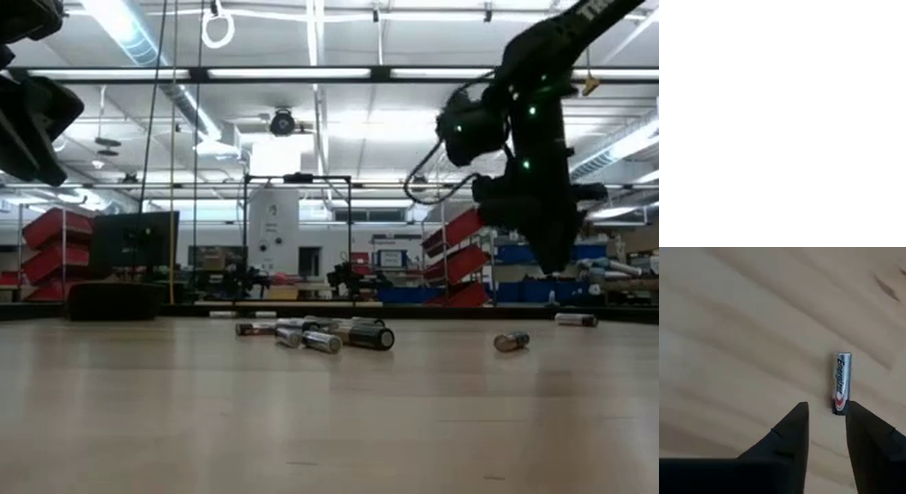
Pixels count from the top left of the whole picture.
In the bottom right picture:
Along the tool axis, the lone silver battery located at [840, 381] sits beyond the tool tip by 7 centimetres.
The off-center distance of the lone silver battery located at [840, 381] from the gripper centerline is 2 centimetres right.
